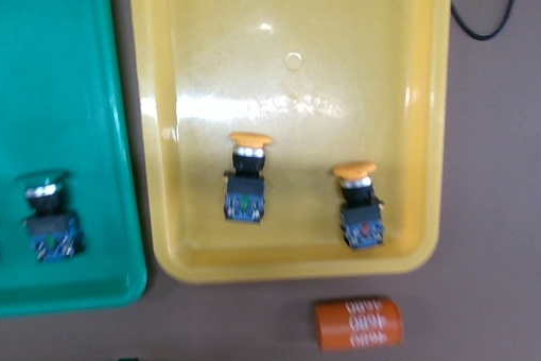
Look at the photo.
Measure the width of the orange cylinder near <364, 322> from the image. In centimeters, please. Around 4.7 centimeters across.
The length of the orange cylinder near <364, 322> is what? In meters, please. Maybe 0.083 meters.
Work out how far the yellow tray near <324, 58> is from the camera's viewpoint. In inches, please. It's 14.7 inches away.
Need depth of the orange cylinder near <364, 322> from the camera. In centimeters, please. Roughly 39.4 centimeters from the viewpoint.
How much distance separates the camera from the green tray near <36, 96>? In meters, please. Its depth is about 0.357 meters.
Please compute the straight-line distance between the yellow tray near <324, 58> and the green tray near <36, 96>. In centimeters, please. approx 25.7 centimeters
